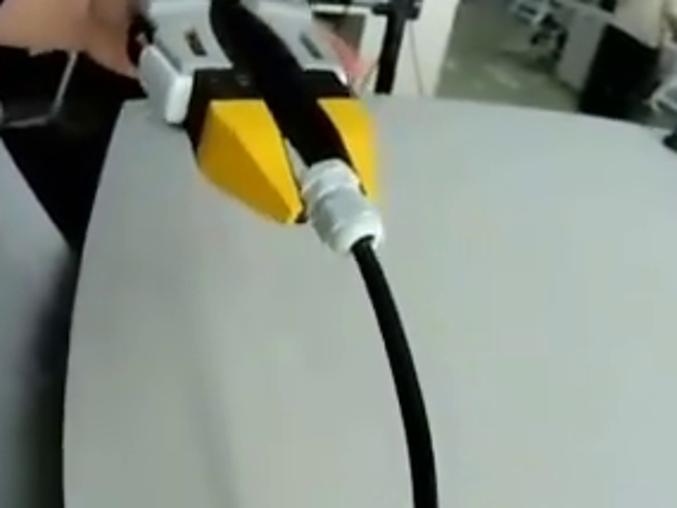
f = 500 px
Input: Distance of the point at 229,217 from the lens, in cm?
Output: Roughly 42.0 cm from the viewpoint.
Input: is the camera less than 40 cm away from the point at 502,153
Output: Nope
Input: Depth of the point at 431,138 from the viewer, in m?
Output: It's roughly 0.606 m from the lens.
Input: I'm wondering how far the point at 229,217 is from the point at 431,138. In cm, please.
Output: It's about 29.8 cm.
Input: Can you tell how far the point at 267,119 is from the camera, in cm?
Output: It's 17.0 cm away.
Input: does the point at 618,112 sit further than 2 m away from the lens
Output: Yep
